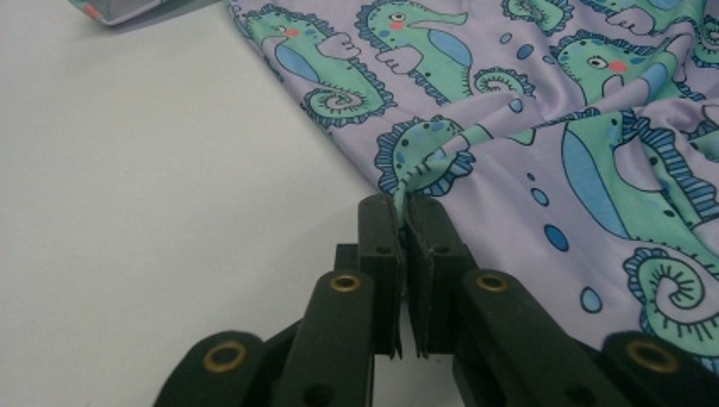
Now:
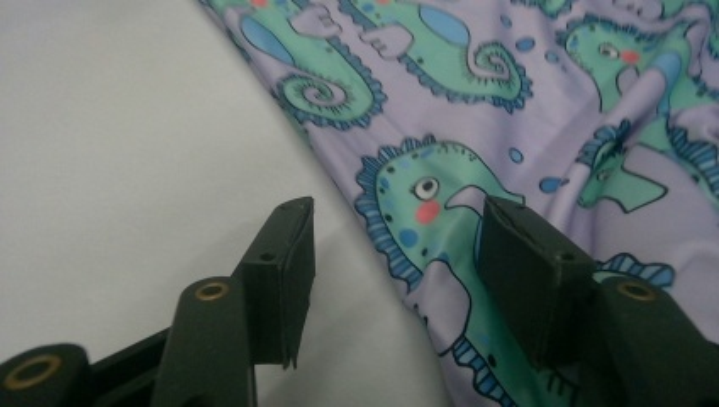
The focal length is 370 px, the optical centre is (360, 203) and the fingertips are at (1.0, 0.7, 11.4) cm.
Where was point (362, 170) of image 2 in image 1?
[379, 154]
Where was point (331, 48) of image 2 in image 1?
[351, 66]
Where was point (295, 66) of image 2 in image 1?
[320, 83]
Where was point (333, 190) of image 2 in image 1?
[360, 179]
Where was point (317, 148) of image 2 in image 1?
[342, 145]
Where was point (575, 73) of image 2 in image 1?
[564, 81]
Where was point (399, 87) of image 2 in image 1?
[407, 95]
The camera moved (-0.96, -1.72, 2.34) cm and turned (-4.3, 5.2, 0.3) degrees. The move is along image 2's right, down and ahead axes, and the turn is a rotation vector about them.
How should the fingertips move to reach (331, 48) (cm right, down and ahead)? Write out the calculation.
In image 1: (351, 66)
Lens distortion: small
With the camera's turn undone = (351, 66) rotated by (4.3, -5.2, -0.3) degrees = (316, 33)
Disparity in x = 316 - 331 = -15 px
Pixels from centre = 316 - 360 = -44 px
Depth = (focal length * move right - pixels from centre * move ahead) / disparity = (370 * (-0.96) - (-44) * 2.34) / (-15) = (-355.2 - (-102.96)) / (-15) = -252.24 / (-15) = 16.8 cm
Right of the camera = (x - centre x) * depth / focal length = (331 - 360) * 16.8 / 370 = -1.3 cm
Down from the camera = (y - centre y) * depth / focal length = (48 - 203) * 16.8 / 370 = -7.0 cm
From the fingertips = (right, down, depth) - fingertips = (-1.3, -7.0, 16.8) - (1.0, 0.7, 11.4) = (-2.3, -7.7, 5.4) cm
Is that point where the fingertips would close? no
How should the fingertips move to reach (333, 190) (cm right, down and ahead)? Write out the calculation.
In image 1: (360, 179)
Lens distortion: small
With the camera's turn undone = (360, 179) rotated by (4.3, -5.2, -0.3) degrees = (326, 151)
Disparity in y = 151 - 190 = -39 px
Pixels from centre = 151 - 203 = -52 px
Depth = (focal length * move down - pixels from centre * move ahead) / disparity = (370 * (-1.72) - (-52) * 2.34) / (-39) = (-636.4 - (-121.68)) / (-39) = -514.72 / (-39) = 13.2 cm
Right of the camera = (x - centre x) * depth / focal length = (333 - 360) * 13.2 / 370 = -1.0 cm
Down from the camera = (y - centre y) * depth / focal length = (190 - 203) * 13.2 / 370 = -0.5 cm
From the fingertips = (right, down, depth) - fingertips = (-1.0, -0.5, 13.2) - (1.0, 0.7, 11.4) = (-2.0, -1.2, 1.8) cm
Is that point where the fingertips would close? no
